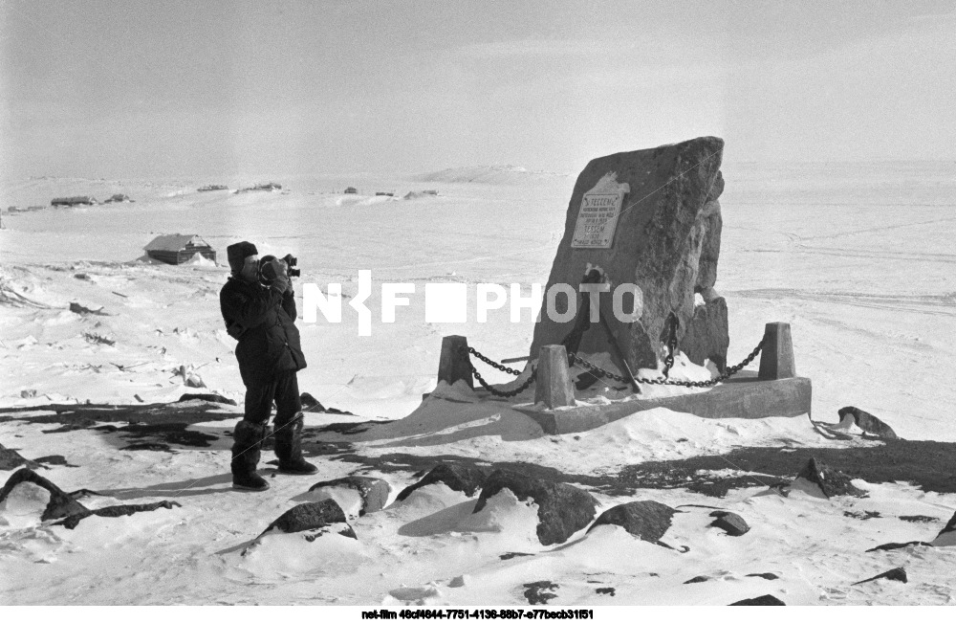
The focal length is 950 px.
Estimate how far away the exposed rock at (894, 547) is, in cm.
465.0
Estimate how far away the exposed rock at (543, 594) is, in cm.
407.8
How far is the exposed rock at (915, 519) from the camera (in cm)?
526.2
